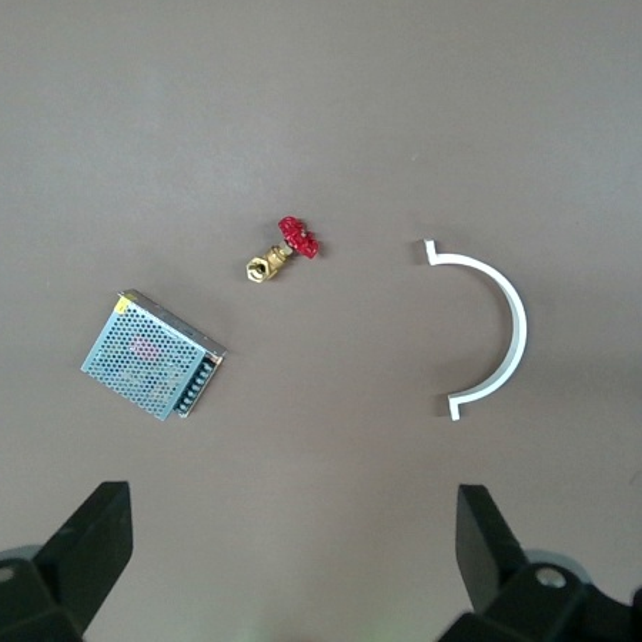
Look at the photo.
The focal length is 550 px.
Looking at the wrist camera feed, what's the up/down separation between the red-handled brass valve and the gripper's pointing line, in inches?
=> Up by 3.6 inches.
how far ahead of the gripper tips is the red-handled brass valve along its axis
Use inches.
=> 16.2 inches.
